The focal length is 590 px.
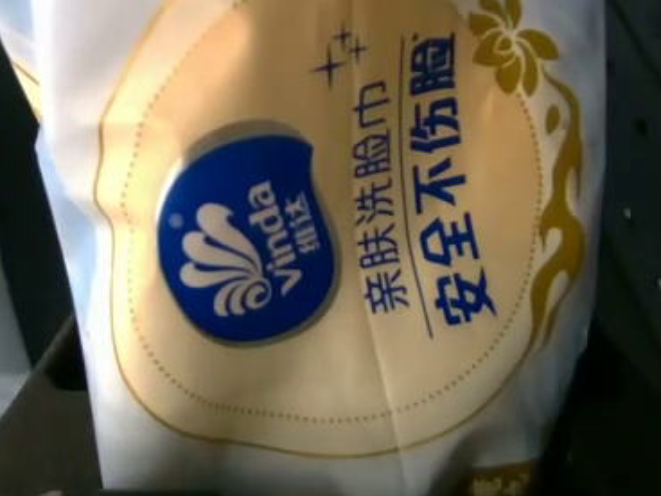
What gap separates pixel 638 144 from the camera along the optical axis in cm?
21.3

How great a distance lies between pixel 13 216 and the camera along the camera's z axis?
193 mm

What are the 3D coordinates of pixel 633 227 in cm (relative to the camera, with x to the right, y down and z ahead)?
(10.6, -0.7, 22.3)

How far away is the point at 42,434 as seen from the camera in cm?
7.5

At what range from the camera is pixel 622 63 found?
0.211 metres

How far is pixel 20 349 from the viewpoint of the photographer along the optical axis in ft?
0.568

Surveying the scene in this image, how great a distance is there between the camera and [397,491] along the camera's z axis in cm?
7.0

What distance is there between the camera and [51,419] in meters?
0.076

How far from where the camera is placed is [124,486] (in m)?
0.066

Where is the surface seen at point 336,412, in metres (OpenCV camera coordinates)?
(0.000, 0.018, 0.066)

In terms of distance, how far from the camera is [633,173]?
0.218 m
